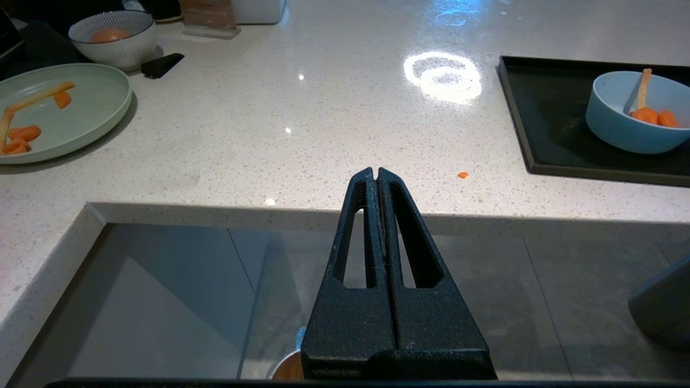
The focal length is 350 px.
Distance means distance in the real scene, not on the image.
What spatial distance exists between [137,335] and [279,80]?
392 mm

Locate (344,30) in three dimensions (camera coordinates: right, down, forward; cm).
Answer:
(0.2, -28.5, 59.8)

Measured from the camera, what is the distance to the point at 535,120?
0.430 m

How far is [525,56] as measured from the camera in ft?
1.737

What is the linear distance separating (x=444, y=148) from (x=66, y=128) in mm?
465

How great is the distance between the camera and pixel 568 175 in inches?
14.53

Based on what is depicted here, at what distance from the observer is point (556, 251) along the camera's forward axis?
1.175 meters

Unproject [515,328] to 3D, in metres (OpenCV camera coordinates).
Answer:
(0.502, 0.382, 1.012)

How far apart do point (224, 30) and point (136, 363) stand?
52.7cm

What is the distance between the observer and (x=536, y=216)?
0.339 meters

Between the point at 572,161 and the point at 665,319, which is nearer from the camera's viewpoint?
the point at 572,161

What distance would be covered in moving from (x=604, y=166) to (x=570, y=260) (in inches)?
37.27

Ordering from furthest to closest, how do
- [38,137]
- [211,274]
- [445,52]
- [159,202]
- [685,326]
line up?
[685,326] > [211,274] > [445,52] > [38,137] > [159,202]

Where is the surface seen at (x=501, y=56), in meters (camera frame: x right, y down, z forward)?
(0.228, -0.203, 0.503)

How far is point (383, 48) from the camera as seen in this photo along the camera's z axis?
21.75 inches

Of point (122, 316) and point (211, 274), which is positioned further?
point (211, 274)

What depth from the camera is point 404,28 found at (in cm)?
59.7

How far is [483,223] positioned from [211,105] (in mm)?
364

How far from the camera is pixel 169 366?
0.534 meters

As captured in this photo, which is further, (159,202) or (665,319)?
(665,319)

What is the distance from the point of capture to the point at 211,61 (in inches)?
21.35

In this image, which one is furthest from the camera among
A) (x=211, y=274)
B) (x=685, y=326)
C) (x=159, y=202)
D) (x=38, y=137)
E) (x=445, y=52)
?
(x=685, y=326)

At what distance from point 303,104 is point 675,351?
4.063 ft
